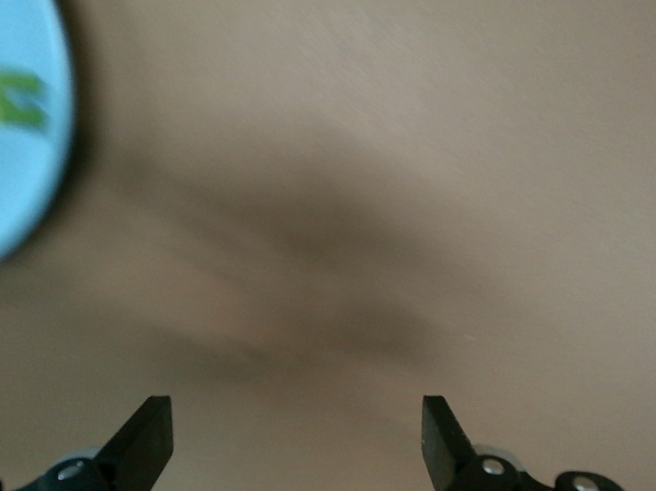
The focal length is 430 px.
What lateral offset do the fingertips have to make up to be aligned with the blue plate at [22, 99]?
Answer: 123 millimeters left
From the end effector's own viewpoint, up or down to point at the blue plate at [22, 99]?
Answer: Up
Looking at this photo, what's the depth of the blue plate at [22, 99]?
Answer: 185 millimeters
